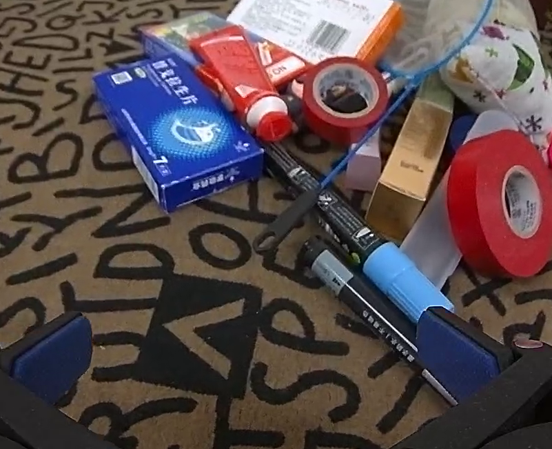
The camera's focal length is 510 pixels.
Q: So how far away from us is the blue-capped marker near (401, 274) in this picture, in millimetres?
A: 215 millimetres
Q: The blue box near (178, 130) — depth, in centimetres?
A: 26.4 centimetres
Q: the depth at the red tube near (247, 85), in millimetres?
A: 273 millimetres
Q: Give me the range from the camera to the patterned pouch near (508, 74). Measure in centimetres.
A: 26.7 centimetres
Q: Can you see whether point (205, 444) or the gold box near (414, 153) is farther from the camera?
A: The gold box near (414, 153)
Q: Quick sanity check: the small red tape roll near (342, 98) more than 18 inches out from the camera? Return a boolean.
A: False
